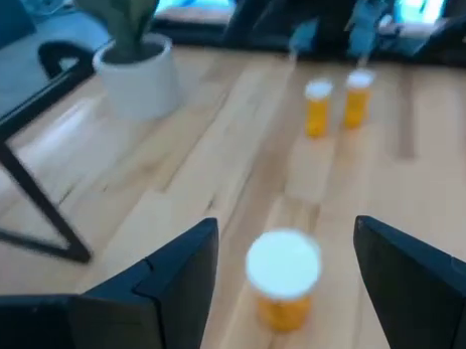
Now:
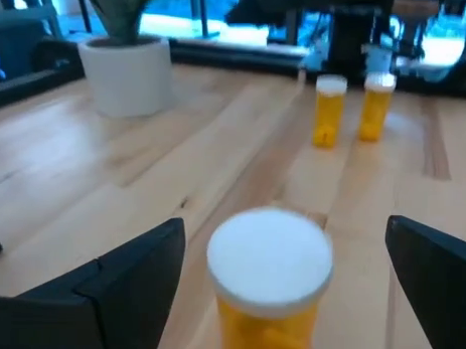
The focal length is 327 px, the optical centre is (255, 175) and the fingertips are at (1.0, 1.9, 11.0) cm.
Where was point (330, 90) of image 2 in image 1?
[317, 94]
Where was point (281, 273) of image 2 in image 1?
[289, 276]
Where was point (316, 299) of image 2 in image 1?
[310, 291]
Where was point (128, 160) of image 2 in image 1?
[158, 165]
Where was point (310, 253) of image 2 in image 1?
[305, 262]
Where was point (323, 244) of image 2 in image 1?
[313, 255]
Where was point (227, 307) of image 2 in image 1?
[258, 294]
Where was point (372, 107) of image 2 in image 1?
[355, 96]
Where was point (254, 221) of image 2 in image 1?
[270, 241]
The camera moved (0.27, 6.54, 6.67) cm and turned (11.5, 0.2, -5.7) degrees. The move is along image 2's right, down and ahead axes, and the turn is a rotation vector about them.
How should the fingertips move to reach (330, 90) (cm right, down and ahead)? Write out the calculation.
In image 1: (317, 94)
Lens distortion: small
With the camera's turn undone = (317, 94) rotated by (-11.5, -0.2, 5.7) degrees = (318, 167)
Parallax in y = 167 - 90 = 77 px
Pixels from centre = 167 - 175 = -8 px
Depth = (focal length · move down - pixels from centre · move ahead) / parallax = (327 · 6.54 - (-8) · 6.67) / 77 = (2138.58 - (-53.36)) / 77 = 2191.94 / 77 = 28.5 cm
Right of the camera = (x - centre x) · depth / focal length = (330 - 255) · 28.5 / 327 = 6.5 cm
Down from the camera = (y - centre y) · depth / focal length = (90 - 175) · 28.5 / 327 = -7.4 cm
From the fingertips = (right, down, depth) - fingertips = (6.5, -7.4, 28.5) - (1.0, 1.9, 11.0) = (5.5, -9.3, 17.5) cm
Between the fingers? no
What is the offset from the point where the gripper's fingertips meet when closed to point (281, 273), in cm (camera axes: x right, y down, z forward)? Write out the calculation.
In image 1: (289, 276)
Lens distortion: small
With the camera's turn undone = (289, 276) rotated by (-11.5, -0.2, 5.7) degrees = (276, 357)
Parallax in y = 357 - 273 = 84 px
Pixels from centre = 357 - 175 = 182 px
Depth = (focal length · move down - pixels from centre · move ahead) / parallax = (327 · 6.54 - 182 · 6.67) / 84 = (2138.58 - 1213.94) / 84 = 924.64 / 84 = 11.0 cm
Right of the camera = (x - centre x) · depth / focal length = (281 - 255) · 11.0 / 327 = 0.9 cm
Down from the camera = (y - centre y) · depth / focal length = (273 - 175) · 11.0 / 327 = 3.3 cm
From the fingertips = (right, down, depth) - fingertips = (0.9, 3.3, 11.0) - (1.0, 1.9, 11.0) = (-0.1, 1.4, 0.0) cm
Between the fingers? maybe
